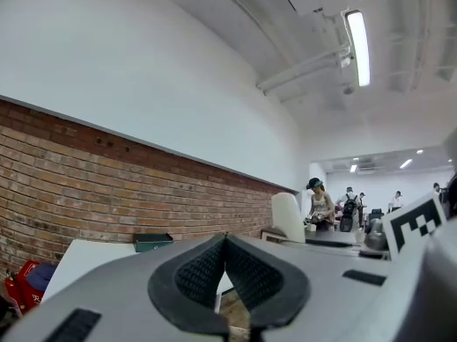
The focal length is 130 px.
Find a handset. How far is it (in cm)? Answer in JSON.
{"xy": [288, 216], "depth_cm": 16.7}
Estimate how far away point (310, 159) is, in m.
2.87
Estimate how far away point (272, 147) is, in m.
1.94
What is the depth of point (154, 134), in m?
0.80
